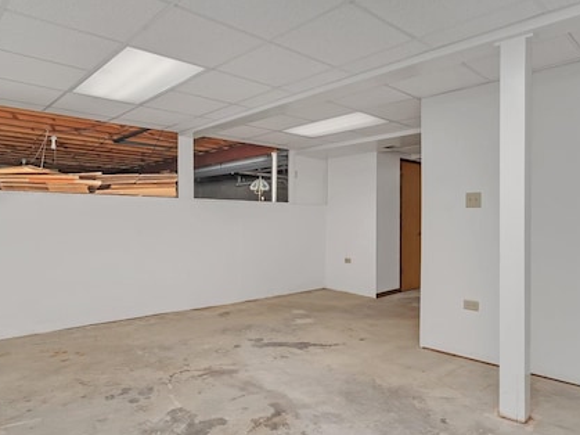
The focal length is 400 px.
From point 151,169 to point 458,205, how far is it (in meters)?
4.32

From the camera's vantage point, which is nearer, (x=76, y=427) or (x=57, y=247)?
(x=76, y=427)

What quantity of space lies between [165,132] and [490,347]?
4624 millimetres

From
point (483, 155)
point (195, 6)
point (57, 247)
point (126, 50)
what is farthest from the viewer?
point (57, 247)

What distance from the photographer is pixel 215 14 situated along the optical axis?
2389mm

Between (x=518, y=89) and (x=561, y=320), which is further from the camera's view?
(x=561, y=320)

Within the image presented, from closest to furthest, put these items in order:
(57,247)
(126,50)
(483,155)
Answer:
(126,50)
(483,155)
(57,247)

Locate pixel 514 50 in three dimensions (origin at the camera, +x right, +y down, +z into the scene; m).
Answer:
(1.45, -1.08, 2.60)

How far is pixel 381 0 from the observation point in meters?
2.25

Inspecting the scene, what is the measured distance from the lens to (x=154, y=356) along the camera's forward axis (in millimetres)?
3678

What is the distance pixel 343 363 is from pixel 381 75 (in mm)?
2497

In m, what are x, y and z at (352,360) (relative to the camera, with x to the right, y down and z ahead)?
(0.58, 1.32, 3.63)

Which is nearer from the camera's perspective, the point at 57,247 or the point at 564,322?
the point at 564,322

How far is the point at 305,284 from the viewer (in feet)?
23.3

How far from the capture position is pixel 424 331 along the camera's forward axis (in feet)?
13.1

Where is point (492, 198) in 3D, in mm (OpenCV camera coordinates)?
(1791, -163, 3523)

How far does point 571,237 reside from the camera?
10.3 feet

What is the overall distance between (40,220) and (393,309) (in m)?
4.69

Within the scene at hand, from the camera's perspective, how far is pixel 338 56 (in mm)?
2980

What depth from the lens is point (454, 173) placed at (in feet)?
12.4

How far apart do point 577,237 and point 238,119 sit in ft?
11.6

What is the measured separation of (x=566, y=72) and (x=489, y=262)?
5.40ft

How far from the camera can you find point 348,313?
5.46m
